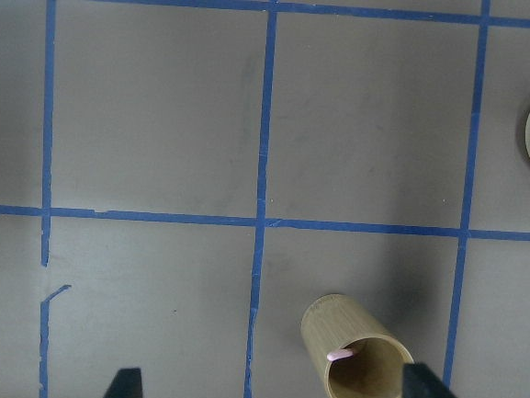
in-plane offset from the tool axis to the cylinder	Right 116mm, down 141mm
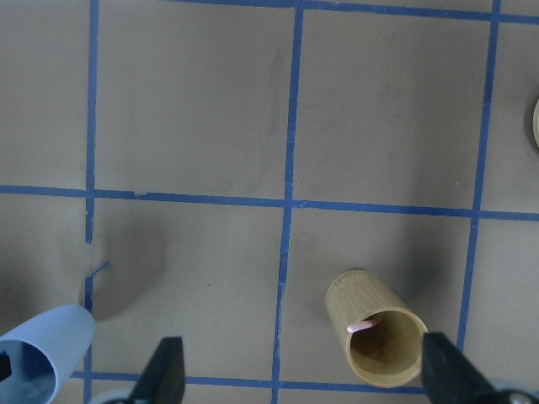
in-plane offset from the tool axis to the cylinder @ (382, 353)	Right 112mm, down 142mm
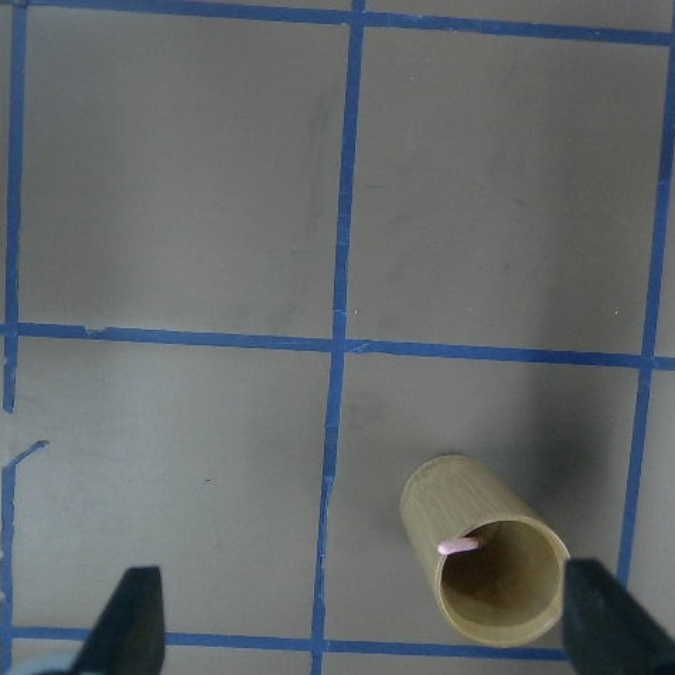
in-plane offset from the tool axis to the cylinder @ (497, 590)	Right 115mm, down 145mm
